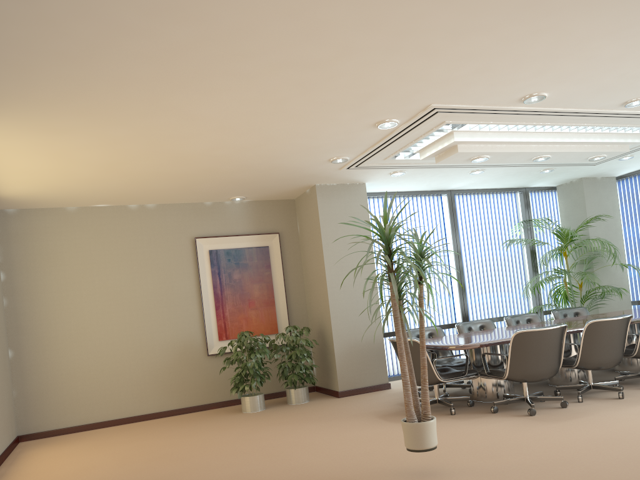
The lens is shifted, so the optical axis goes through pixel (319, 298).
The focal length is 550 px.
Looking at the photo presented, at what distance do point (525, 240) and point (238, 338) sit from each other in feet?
16.9

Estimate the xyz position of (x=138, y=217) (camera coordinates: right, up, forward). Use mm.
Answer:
(-2578, 1156, 7826)

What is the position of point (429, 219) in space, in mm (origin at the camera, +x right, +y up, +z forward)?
(1863, 1352, 9362)

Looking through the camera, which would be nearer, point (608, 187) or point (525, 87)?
point (525, 87)

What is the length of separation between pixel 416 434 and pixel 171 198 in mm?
5249

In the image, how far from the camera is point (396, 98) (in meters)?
4.85

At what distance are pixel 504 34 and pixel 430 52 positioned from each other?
512 mm

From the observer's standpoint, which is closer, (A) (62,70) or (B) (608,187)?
(A) (62,70)

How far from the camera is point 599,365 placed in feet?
18.8

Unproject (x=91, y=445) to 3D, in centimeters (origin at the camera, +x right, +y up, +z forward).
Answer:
(-265, -171, 638)

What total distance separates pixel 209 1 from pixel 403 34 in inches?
52.8

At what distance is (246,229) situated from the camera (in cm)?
838

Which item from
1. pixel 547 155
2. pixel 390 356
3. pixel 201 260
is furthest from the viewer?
pixel 390 356

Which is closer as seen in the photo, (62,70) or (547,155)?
(62,70)

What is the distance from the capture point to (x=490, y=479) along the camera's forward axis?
374 cm

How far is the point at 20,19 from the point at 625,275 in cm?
994

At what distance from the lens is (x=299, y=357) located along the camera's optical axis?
769cm

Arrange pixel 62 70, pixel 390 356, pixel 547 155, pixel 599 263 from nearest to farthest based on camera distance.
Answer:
pixel 62 70 → pixel 547 155 → pixel 390 356 → pixel 599 263

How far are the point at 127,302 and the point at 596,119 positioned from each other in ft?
20.8

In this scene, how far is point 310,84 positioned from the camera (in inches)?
170

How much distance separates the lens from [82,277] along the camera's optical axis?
752 cm

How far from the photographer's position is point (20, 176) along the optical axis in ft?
19.3

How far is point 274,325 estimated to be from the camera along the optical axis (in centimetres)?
841
